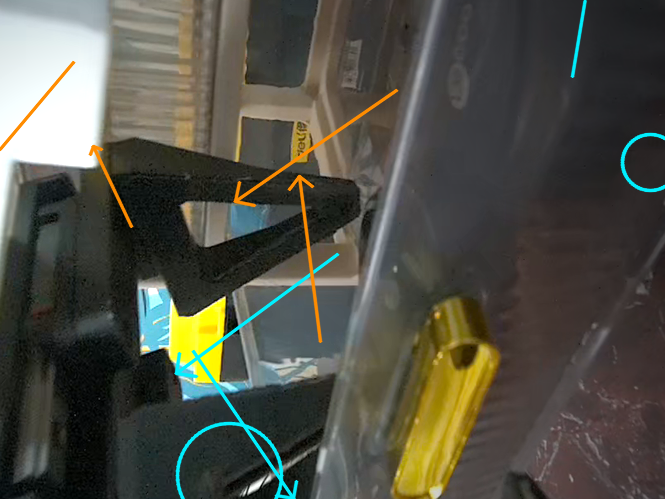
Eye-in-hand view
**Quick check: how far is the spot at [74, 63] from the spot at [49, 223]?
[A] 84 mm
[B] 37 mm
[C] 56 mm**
A

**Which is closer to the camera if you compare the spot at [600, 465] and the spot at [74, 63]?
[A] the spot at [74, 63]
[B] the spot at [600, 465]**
A

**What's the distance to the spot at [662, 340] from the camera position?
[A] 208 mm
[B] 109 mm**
A

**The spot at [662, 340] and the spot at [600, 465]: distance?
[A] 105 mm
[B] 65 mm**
B

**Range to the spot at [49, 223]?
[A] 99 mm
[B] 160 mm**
B

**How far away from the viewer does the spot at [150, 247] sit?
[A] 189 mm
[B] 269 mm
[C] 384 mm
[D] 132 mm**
A

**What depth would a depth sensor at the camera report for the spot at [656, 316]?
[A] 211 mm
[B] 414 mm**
A

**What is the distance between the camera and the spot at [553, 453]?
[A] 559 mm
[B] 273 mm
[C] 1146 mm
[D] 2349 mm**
B

